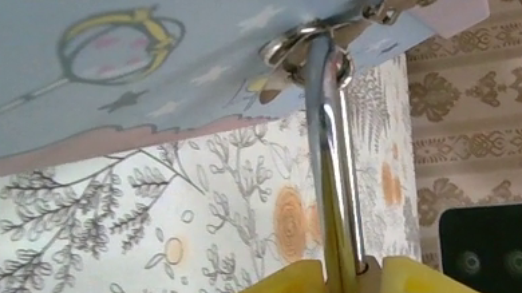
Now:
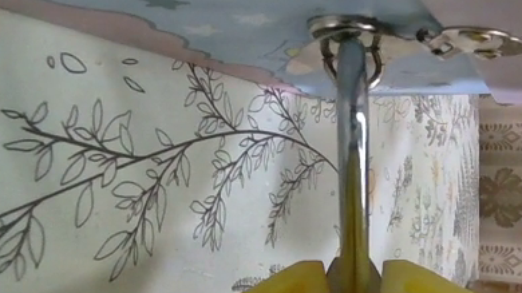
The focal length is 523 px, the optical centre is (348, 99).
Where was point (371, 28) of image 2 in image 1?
moved
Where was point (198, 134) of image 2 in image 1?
out of view
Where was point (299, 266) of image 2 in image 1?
on the gripper
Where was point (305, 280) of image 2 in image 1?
on the gripper
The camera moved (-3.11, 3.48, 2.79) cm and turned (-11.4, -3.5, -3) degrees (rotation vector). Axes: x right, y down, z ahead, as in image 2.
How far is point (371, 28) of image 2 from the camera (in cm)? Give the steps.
In image 1: it moved, so can't triangulate
Estimated depth ≈ 8.4 cm
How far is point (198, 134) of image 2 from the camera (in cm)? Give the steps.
In image 1: out of view, so can't triangulate
Estimated depth ≈ 11.7 cm
